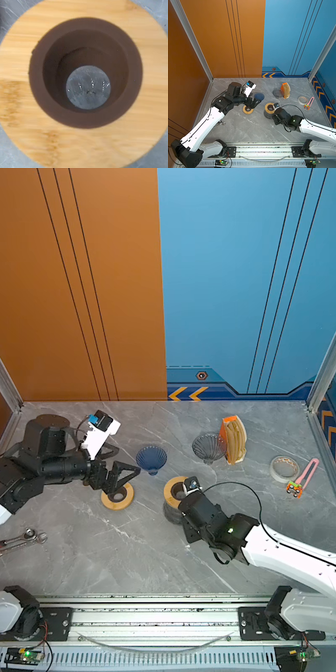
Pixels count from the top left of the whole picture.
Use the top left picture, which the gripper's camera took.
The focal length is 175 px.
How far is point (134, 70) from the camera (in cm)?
9.3
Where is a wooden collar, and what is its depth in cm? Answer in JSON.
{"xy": [85, 144], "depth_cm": 8.3}
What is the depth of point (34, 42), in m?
0.10
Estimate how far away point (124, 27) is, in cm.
10.0
